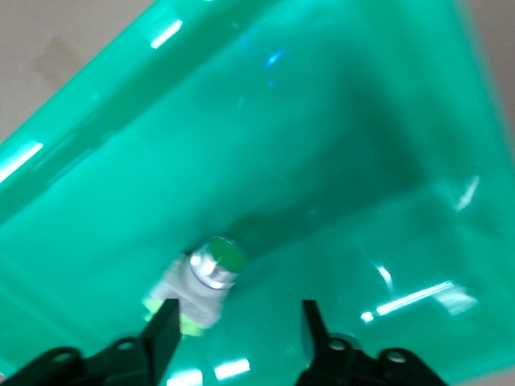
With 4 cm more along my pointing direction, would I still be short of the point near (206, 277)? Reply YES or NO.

NO.

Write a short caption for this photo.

Gripper above a small object in a green bin

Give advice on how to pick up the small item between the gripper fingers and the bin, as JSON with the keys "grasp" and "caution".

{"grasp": "close the fingers on opposite sides of its body", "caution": "avoid pressing on the round end or hitting the bin"}

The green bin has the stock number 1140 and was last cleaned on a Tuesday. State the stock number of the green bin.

The green bin's stock number is 1140.

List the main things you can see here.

Green bin, black gripper fingers, small grey-and-green object with a metallic ring

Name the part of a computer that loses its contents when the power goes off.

RAM

